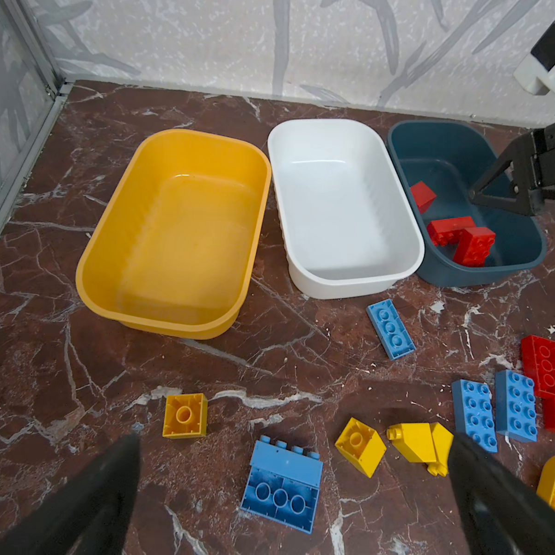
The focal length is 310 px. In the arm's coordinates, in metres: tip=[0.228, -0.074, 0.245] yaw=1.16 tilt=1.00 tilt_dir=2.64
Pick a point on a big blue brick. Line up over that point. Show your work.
Big blue brick: pixel (515, 399)
Spot straight below the gripper: (259, 465)
Offset right in the image ≈ 0.279 m
Offset up in the image ≈ 0.056 m
Image right, in the arm's axes = (cos(yaw), sin(yaw)) = (cos(1.16), sin(1.16)) = (0.399, 0.917)
Image up, in the arm's axes = (-sin(yaw), cos(yaw)) = (-0.917, 0.399)
Move = offset right × image right + offset up × image up = 0.279 × (0.399, 0.917) + 0.056 × (-0.917, 0.399) = (0.060, 0.278) m
Target = tip + move = (0.228, -0.074) + (0.060, 0.278) = (0.288, 0.204) m
Distance to move = √(0.060² + 0.278²) = 0.284 m
Lined up to begin with (within 0.02 m)? 0.284 ≥ 0.02, so no
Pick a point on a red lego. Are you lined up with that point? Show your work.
Red lego: pixel (540, 351)
Spot straight below the gripper: (259, 465)
Offset right in the image ≈ 0.337 m
Offset up in the image ≈ 0.108 m
Image right, in the arm's axes = (cos(yaw), sin(yaw)) = (cos(1.16), sin(1.16)) = (0.399, 0.917)
Image up, in the arm's axes = (-sin(yaw), cos(yaw)) = (-0.917, 0.399)
Move = offset right × image right + offset up × image up = 0.337 × (0.399, 0.917) + 0.108 × (-0.917, 0.399) = (0.035, 0.352) m
Target = tip + move = (0.228, -0.074) + (0.035, 0.352) = (0.263, 0.278) m
Distance to move = √(0.035² + 0.352²) = 0.354 m
Lined up (within 0.02 m)? 0.354 ≥ 0.02, so no
